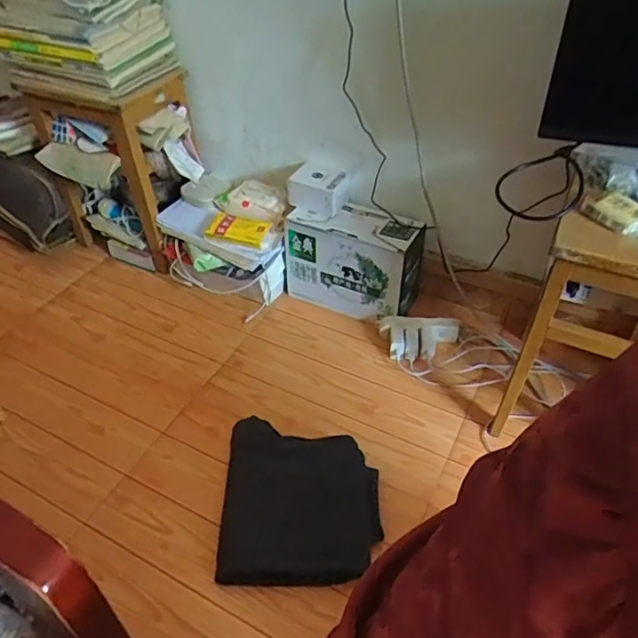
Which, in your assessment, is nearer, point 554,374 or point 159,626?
point 159,626

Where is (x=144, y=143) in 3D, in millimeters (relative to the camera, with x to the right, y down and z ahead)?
(-369, -371, 1161)

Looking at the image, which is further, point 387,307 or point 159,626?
point 387,307

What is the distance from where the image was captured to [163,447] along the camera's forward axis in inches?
39.88

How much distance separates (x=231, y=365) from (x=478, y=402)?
0.505m

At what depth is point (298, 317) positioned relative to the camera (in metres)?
1.263

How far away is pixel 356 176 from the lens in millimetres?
1152

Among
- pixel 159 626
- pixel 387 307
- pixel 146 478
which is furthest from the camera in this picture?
pixel 387 307

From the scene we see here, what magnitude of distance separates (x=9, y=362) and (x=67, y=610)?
89.1 cm

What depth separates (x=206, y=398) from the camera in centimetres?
109.2

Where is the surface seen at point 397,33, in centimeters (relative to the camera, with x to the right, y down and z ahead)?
(13.5, -48.9, 94.1)

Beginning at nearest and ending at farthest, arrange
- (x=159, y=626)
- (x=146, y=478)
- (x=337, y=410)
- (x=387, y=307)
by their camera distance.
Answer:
(x=159, y=626) → (x=146, y=478) → (x=337, y=410) → (x=387, y=307)

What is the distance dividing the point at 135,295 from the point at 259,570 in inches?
29.18

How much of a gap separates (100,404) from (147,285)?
356mm

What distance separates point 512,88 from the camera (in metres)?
0.819

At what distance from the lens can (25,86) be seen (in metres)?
1.156

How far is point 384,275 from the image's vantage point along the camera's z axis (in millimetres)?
1133

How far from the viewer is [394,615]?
265mm

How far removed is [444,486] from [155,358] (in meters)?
0.641

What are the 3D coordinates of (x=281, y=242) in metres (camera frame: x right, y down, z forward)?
(-0.083, -0.169, 1.205)

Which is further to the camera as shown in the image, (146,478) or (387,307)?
(387,307)

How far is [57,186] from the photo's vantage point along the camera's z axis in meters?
1.312

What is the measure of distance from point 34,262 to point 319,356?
2.560 ft
